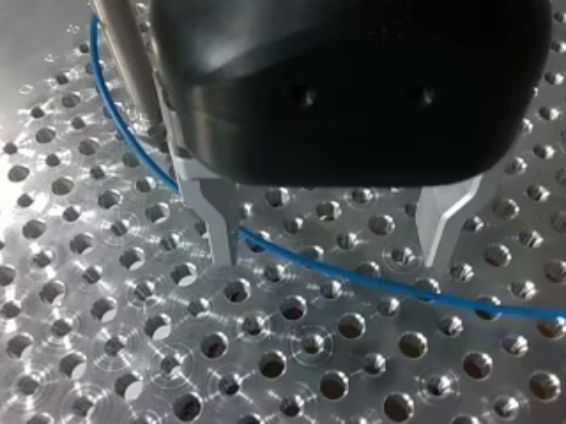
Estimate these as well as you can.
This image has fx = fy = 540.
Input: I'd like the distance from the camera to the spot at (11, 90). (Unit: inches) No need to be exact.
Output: The spot at (11, 90) sits about 9 in away.
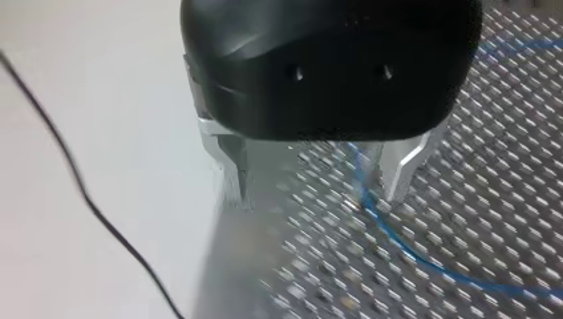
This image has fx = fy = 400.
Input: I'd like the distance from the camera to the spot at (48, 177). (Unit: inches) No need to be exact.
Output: The spot at (48, 177) sits about 13 in away.
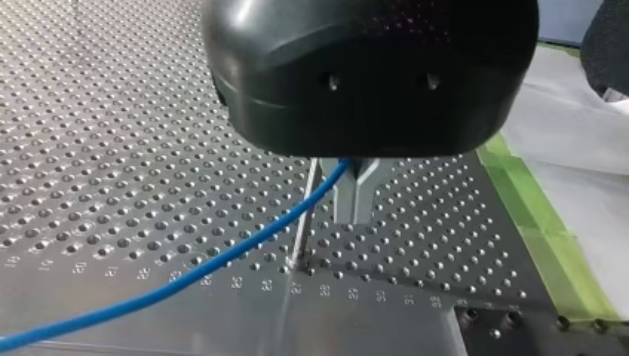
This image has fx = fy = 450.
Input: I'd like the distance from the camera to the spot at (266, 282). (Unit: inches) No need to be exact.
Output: The spot at (266, 282) sits about 12 in away.
